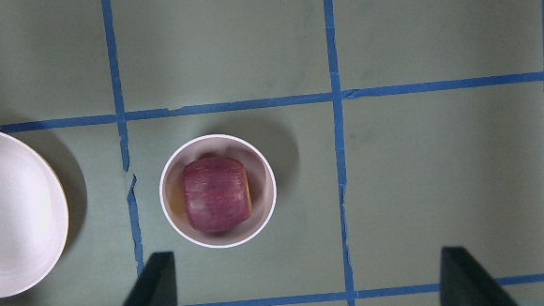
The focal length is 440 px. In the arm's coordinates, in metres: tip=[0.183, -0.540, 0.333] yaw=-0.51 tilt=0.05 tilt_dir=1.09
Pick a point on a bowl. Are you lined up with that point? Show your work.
Bowl: at (226, 145)
Spot straight below the gripper: (287, 138)
Gap right in the image ≈ -0.067 m
Gap up in the image ≈ -0.004 m
Image right, in the arm's axes = (cos(yaw), sin(yaw)) = (cos(-0.51), sin(-0.51)) = (0.873, -0.488)
Image up, in the arm's axes = (-sin(yaw), cos(yaw)) = (0.488, 0.873)
Move = gap right × image right + gap up × image up = -0.067 × (0.873, -0.488) + (-0.004) × (0.488, 0.873) = (-0.060, 0.029) m
Target = tip + move = (0.183, -0.540) + (-0.060, 0.029) = (0.123, -0.511) m
Distance to move = √((-0.060)² + 0.029²) = 0.067 m
Lined up (within 0.02 m)? 0.067 ≥ 0.02, so no
